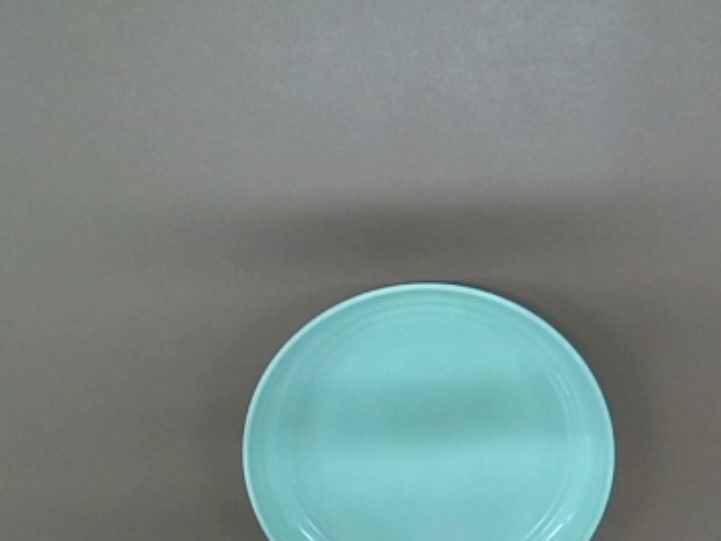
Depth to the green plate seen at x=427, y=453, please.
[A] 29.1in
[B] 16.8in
B

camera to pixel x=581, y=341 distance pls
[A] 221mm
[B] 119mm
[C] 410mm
C

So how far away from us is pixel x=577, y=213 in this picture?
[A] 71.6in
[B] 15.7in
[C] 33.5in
B

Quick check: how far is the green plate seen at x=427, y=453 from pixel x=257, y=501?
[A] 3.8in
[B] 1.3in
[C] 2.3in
A

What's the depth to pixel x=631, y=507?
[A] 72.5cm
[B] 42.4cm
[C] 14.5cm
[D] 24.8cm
B

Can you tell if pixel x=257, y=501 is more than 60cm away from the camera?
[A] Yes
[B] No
B

